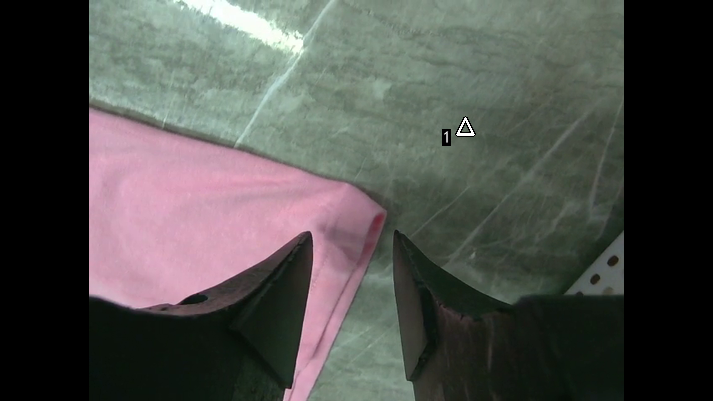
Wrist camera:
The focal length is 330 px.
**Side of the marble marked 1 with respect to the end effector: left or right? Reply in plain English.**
In the photo, the marble marked 1 is found to the right of the gripper.

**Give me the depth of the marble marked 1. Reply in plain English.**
The camera sees the marble marked 1 at a depth of 14.3 cm.

